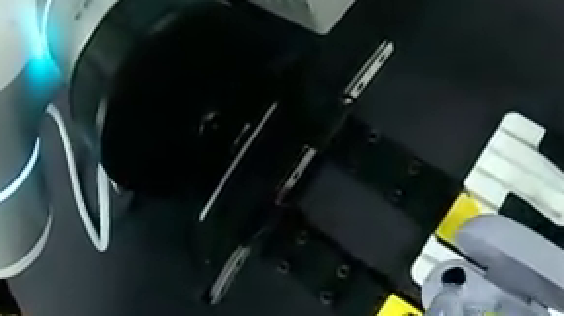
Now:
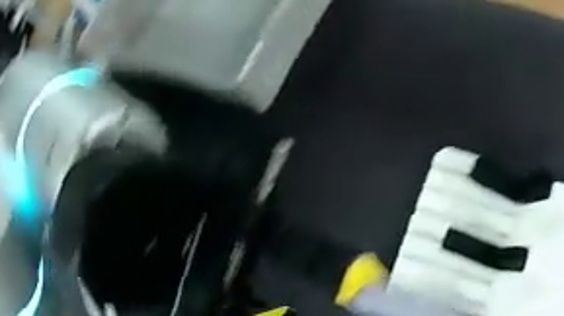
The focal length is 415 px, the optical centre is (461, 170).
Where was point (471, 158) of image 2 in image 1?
[538, 131]
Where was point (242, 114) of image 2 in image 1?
[295, 34]
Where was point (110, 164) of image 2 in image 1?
moved
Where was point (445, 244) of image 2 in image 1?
[502, 210]
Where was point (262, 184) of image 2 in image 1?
[351, 88]
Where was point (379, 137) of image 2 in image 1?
[443, 88]
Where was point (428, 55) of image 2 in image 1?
[507, 18]
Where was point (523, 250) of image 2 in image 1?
out of view
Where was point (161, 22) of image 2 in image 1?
out of view
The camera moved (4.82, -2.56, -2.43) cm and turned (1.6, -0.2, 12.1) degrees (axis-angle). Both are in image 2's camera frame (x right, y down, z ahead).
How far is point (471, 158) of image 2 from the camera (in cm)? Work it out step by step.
In image 1: (538, 131)
Lens distortion: small
Corrected for the turn = (538, 131) rotated by (-1.6, 0.2, -12.1) degrees = (531, 127)
Disparity in x = 531 - 471 = 60 px
Pixels from centre = 531 - 461 = 70 px
Depth = (focal length * move right - pixels from centre * move ahead) / disparity = (415 * 4.82 - 70 * (-2.43)) / 60 = (2000.3 - (-170.1)) / 60 = 2170.4 / 60 = 36.2 cm
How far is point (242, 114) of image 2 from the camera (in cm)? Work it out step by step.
In image 1: (295, 34)
Lens distortion: too large to triangulate
Depth by eye: about 39.1 cm
